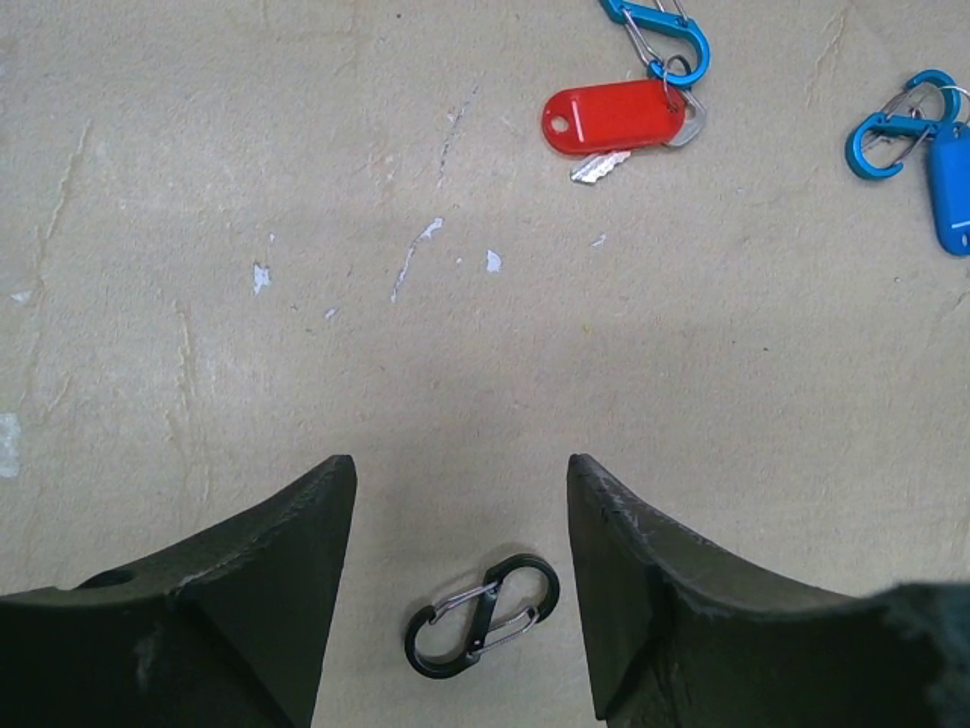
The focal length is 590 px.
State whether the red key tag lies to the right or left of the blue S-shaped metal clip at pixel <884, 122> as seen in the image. Left.
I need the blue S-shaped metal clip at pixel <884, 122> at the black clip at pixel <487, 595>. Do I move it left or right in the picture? Left.
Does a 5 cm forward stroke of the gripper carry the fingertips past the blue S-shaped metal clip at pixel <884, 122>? No.
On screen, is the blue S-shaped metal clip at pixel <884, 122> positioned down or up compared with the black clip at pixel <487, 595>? Up.
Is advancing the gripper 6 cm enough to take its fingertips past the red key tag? No.
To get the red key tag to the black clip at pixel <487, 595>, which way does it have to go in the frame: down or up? Down.
